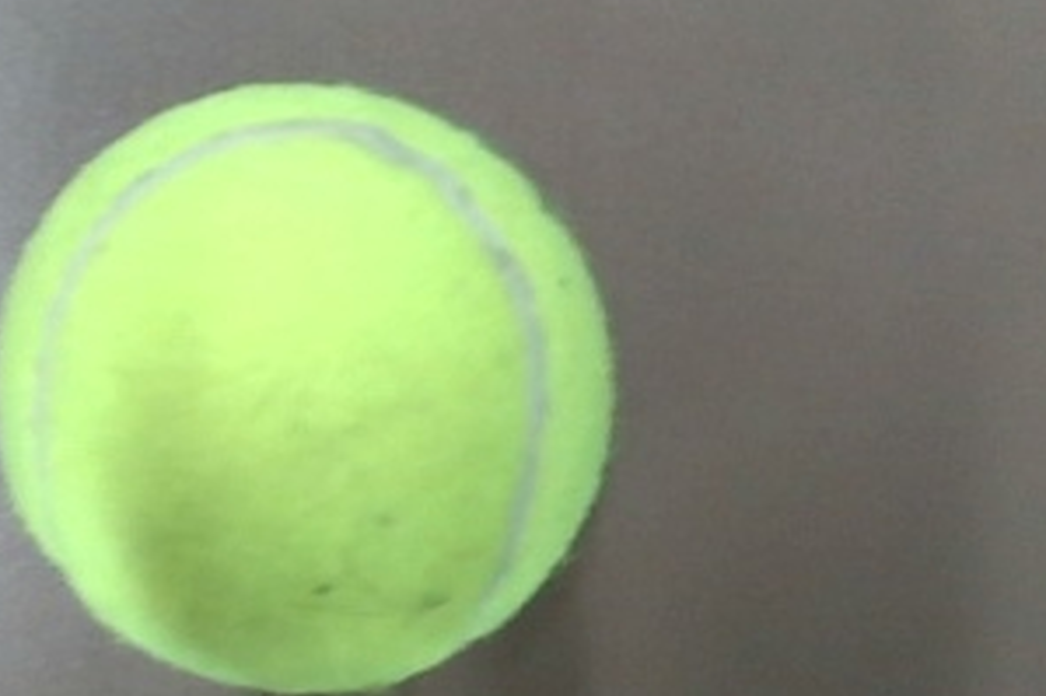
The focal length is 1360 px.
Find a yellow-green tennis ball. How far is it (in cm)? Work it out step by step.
Position in the image: (302, 344)
Edges: (302, 85), (302, 690)
Size in the image = 690 - 85 = 605 px
Real size ≈ 6.1 cm
Distance = focal length · real size / size in the image = 1360 · 6.1 / 605 = 13.7 cm
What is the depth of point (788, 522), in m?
0.181
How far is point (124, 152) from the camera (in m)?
0.138
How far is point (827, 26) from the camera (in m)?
0.181
